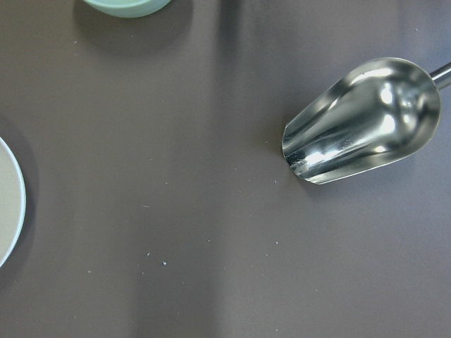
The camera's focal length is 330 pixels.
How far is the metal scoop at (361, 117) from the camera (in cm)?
31.4
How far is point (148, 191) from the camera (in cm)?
34.5
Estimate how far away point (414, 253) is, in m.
0.328
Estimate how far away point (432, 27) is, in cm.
34.9
